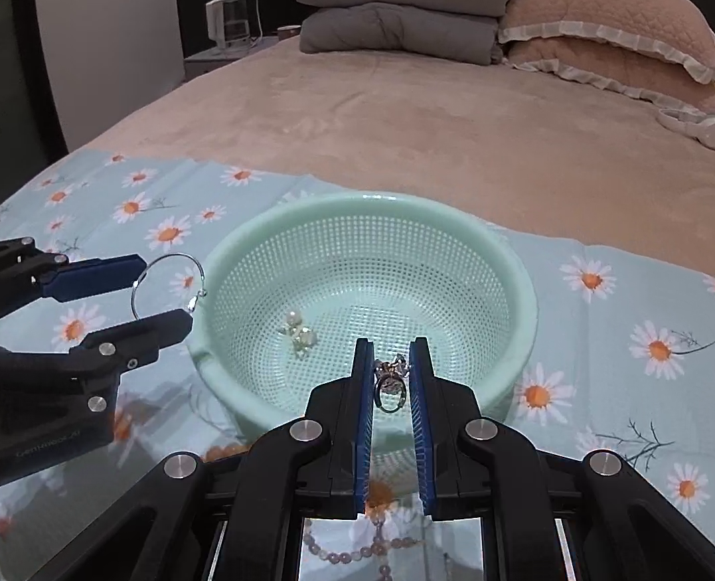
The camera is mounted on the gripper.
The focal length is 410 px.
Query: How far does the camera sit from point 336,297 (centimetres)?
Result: 33.8
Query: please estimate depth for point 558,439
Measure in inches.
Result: 9.3
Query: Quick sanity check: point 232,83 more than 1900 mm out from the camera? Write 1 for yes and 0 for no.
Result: 0
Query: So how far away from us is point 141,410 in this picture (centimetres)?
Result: 26.0
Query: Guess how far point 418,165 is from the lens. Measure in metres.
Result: 0.509
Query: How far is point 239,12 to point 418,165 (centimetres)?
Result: 137.8
